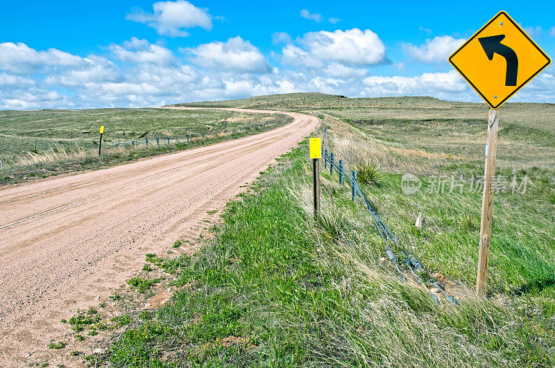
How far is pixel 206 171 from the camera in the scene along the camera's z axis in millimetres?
13555

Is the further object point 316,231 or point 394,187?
point 394,187

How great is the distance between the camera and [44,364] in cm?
313

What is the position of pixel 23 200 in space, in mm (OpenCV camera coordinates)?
(-6640, 435, 8883)

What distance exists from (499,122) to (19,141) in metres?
58.9

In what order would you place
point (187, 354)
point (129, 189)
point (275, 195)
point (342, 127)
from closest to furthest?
point (187, 354) → point (275, 195) → point (129, 189) → point (342, 127)

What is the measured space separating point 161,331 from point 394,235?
4.03 meters

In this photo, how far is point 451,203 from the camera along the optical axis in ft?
28.9

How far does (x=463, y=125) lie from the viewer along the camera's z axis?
48.8m

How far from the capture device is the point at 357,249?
5086 mm

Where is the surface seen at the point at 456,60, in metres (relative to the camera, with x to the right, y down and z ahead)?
(1.86, -1.28, 3.52)

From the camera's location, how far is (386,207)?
793 centimetres

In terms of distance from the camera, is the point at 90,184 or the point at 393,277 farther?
the point at 90,184

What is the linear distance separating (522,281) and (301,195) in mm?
4427

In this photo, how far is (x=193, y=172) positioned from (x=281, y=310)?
10.4 meters

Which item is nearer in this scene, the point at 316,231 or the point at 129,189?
the point at 316,231

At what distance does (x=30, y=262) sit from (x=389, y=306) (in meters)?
5.23

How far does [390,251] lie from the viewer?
5012 mm

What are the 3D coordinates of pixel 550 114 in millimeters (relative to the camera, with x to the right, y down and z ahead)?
(45549, -11691, 56750)

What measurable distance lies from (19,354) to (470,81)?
523 cm

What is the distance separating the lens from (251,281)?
4.36 metres

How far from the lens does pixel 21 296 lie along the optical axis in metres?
4.27

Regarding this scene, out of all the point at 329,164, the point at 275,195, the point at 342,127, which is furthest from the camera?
the point at 342,127
